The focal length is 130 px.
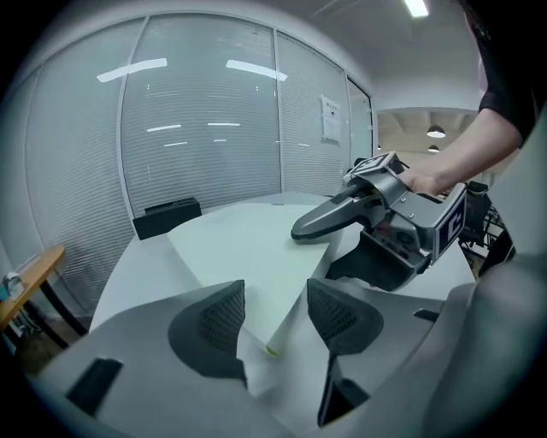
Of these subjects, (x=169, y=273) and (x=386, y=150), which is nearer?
(x=169, y=273)

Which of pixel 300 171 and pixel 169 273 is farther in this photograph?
pixel 300 171

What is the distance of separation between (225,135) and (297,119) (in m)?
0.61

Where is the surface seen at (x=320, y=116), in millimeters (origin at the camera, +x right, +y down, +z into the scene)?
(428, -947, 981)

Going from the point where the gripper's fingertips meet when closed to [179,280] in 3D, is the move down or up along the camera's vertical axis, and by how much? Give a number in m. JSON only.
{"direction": "down", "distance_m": 0.056}

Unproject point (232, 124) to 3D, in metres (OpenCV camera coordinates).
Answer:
(-0.252, -0.579, 0.673)

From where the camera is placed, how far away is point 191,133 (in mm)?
576

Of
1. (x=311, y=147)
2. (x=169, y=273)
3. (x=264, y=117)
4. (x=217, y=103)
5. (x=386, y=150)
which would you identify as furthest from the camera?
(x=386, y=150)

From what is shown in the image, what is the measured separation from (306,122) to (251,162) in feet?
2.04

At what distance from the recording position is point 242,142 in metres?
0.74

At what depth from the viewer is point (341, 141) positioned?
47.92 inches

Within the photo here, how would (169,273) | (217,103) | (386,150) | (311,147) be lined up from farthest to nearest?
(386,150)
(311,147)
(217,103)
(169,273)

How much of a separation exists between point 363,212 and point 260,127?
2.946 feet

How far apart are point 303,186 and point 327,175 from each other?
35.6 centimetres

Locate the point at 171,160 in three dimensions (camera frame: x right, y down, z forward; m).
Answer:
(-0.561, -0.319, 0.564)

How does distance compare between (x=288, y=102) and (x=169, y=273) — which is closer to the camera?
(x=169, y=273)

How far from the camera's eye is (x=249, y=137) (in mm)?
749

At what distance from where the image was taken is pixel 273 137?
2.726 ft

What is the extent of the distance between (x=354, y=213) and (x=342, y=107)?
1718 millimetres

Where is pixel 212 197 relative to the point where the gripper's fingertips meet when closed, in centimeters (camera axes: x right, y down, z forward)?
(-38.5, -18.5, 63.3)

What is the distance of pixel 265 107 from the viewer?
0.73 meters

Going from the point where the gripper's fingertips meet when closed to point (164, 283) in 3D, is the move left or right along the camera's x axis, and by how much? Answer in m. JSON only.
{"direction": "left", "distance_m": 0.198}

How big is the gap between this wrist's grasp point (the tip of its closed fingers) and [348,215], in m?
0.10

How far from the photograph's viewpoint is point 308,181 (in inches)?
44.23

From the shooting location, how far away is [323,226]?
0.436 feet

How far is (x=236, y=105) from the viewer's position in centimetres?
64.0

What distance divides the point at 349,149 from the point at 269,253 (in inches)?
69.36
